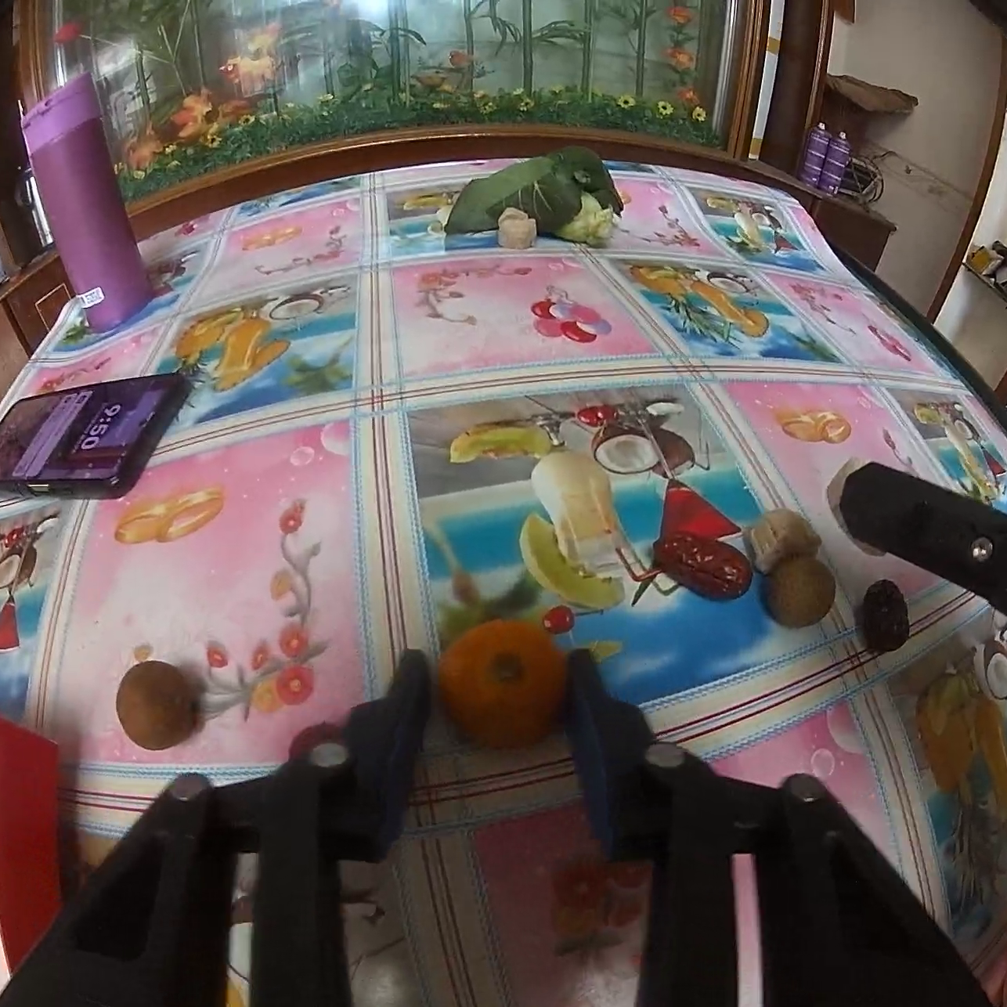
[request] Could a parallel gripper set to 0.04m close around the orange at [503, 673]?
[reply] yes
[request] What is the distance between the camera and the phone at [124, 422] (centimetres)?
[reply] about 17.5cm
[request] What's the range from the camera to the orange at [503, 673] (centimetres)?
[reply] about 10.3cm
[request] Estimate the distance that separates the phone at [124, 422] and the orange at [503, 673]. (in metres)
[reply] about 0.210m
